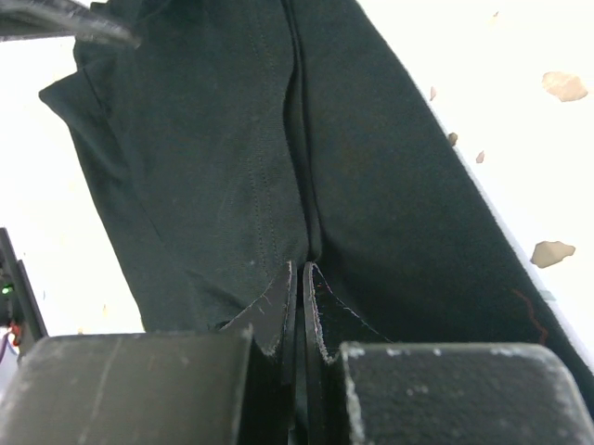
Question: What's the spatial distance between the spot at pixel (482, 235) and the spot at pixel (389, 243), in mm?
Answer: Roughly 34 mm

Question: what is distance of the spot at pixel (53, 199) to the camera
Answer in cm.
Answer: Roughly 38.2 cm

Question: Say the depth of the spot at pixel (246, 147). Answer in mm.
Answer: Roughly 182 mm

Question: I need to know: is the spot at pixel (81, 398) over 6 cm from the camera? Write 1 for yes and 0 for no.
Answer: 0

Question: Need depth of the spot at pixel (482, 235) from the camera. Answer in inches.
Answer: Roughly 4.9 in

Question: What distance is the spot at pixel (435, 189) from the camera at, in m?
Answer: Roughly 0.133 m

